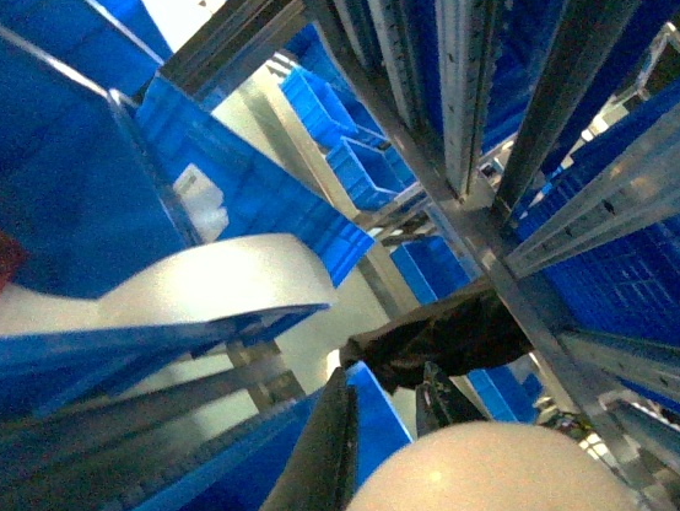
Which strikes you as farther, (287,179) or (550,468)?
(287,179)

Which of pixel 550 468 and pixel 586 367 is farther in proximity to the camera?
pixel 586 367

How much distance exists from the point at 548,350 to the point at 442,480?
766 millimetres

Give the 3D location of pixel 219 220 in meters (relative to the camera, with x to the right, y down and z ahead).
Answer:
(-0.162, -0.047, 0.666)

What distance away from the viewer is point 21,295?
542mm

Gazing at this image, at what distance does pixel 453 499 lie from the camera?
0.196 feet

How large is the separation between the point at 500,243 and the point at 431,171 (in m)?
0.166

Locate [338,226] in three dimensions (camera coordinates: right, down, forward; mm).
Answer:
(-2, -40, 690)

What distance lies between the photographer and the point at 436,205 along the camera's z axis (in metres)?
0.805

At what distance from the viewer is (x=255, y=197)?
0.666 metres

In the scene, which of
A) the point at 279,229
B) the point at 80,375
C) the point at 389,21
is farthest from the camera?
the point at 279,229

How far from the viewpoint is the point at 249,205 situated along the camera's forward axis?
2.207 feet

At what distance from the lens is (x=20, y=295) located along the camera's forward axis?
1.773ft

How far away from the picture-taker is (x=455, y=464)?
6.4 cm

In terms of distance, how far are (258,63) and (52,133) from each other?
39.6 cm

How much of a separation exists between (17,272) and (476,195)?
2.096 ft

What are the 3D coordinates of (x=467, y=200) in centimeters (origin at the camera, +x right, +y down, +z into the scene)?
(20.3, -8.8, 79.7)

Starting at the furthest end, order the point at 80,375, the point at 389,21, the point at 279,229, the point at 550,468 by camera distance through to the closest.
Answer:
1. the point at 279,229
2. the point at 389,21
3. the point at 80,375
4. the point at 550,468

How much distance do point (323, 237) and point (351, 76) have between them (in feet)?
1.356

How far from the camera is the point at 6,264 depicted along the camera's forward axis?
54.2cm

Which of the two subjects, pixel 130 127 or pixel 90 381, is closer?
pixel 90 381

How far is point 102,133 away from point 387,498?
670mm

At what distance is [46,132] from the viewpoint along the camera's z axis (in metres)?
0.602
